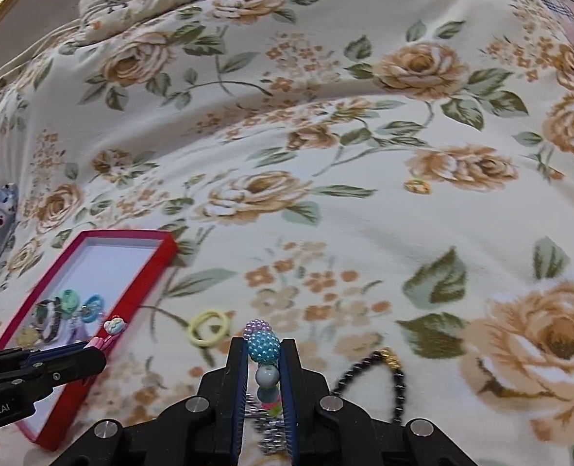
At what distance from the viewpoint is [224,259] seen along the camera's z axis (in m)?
0.31

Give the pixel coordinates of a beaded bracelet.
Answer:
(264, 348)

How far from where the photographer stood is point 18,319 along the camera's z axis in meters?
0.29

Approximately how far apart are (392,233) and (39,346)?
1.410 ft

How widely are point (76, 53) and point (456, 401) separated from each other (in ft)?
2.91

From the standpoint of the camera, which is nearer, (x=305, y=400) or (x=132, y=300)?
(x=305, y=400)

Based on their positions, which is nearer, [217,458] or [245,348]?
[217,458]

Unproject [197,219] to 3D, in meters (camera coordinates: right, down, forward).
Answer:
(-0.119, -0.019, 0.390)

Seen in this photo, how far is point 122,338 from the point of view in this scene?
0.26 meters

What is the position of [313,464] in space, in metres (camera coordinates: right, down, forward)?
(0.008, 0.056, 0.058)

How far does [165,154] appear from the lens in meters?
0.59

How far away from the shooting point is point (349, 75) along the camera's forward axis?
51.0 centimetres

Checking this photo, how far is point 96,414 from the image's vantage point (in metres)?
0.19

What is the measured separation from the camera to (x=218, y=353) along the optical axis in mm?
224

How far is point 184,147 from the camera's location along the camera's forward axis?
0.59 metres

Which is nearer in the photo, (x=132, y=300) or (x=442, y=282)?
(x=442, y=282)

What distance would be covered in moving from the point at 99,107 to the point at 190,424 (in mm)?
705

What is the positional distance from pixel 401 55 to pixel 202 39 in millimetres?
393

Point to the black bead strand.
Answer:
(392, 386)
